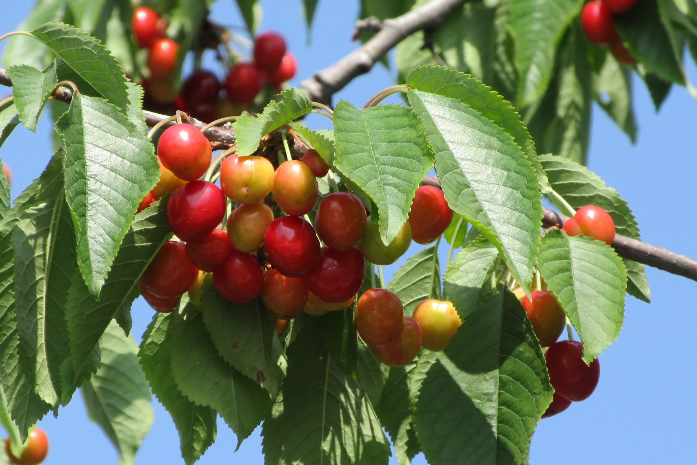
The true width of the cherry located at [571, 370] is 0.7 in.
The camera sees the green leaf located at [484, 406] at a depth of 16.8 in.
